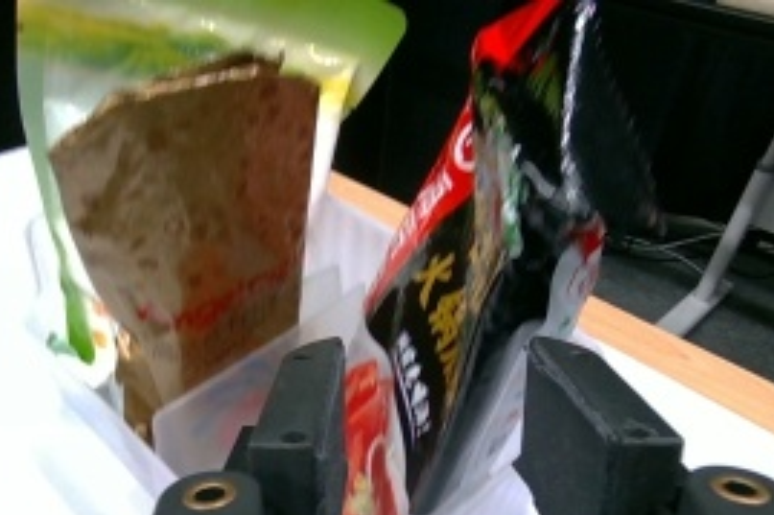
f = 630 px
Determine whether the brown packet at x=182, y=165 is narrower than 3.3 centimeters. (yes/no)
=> No
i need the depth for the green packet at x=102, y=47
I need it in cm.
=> ~25.4 centimeters
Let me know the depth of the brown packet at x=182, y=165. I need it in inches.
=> ~7.3 inches
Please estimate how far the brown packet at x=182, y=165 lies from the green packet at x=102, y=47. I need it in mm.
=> ~112 millimeters
